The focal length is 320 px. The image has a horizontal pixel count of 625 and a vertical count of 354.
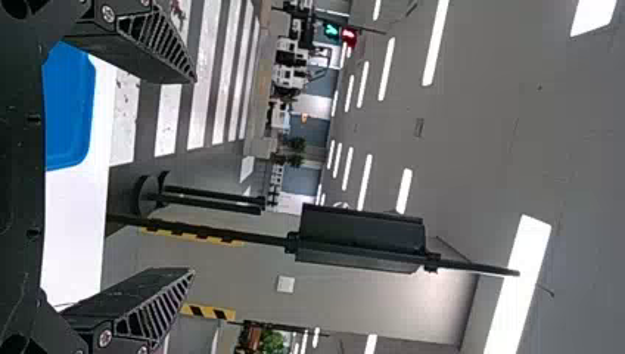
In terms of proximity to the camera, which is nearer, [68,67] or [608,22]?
[68,67]

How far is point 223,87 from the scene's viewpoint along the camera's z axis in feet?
13.238

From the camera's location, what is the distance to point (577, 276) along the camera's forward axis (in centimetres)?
168.8

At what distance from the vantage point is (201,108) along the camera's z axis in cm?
332.5

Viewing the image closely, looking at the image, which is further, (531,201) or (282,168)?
(282,168)

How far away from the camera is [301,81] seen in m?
8.270

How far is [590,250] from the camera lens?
1.640 m

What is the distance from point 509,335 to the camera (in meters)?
2.074

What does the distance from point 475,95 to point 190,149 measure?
2788 mm

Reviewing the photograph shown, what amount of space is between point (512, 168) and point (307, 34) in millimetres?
6799

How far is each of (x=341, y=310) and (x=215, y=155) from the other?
8.755 ft

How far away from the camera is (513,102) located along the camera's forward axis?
7.931 ft

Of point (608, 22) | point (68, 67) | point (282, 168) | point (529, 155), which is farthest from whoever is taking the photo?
point (282, 168)

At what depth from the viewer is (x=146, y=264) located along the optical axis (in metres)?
2.331

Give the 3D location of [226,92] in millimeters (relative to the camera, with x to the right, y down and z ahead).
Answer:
(-1157, -1105, 4240)

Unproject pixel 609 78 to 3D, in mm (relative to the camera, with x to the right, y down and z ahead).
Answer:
(1585, -516, 1695)

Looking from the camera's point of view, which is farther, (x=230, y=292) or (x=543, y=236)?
(x=230, y=292)

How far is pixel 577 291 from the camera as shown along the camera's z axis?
167.4 centimetres

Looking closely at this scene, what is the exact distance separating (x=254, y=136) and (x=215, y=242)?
4481 millimetres

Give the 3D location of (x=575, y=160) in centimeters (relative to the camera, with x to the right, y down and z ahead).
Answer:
(150.3, -8.7, 181.1)

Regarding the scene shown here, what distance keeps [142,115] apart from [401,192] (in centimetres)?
336.1

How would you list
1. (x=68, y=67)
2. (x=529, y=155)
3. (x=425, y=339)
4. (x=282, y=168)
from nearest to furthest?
(x=68, y=67) < (x=529, y=155) < (x=425, y=339) < (x=282, y=168)

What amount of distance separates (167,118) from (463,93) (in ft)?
9.028
